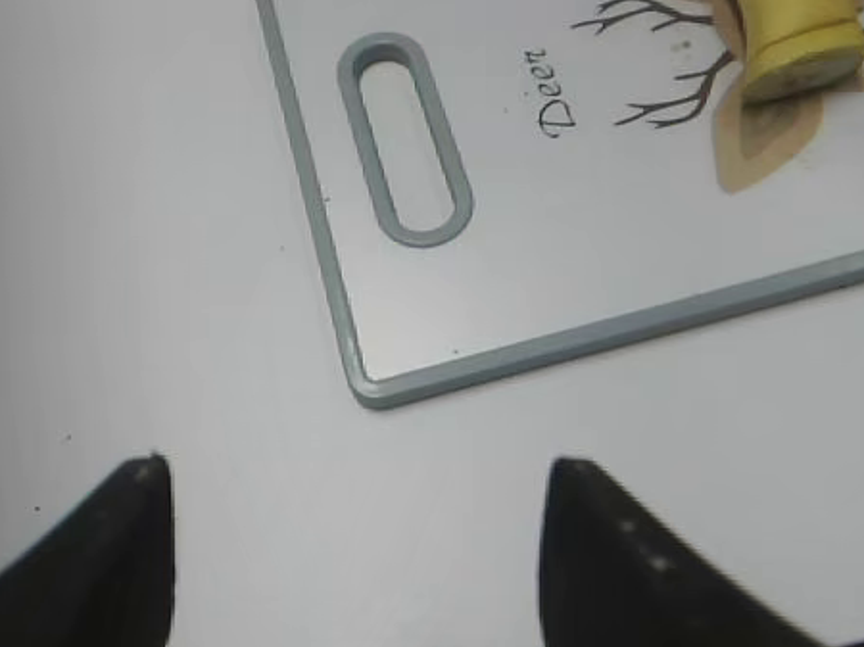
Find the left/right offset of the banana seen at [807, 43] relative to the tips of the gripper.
0.173 meters right
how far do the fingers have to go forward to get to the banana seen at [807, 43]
0.267 meters
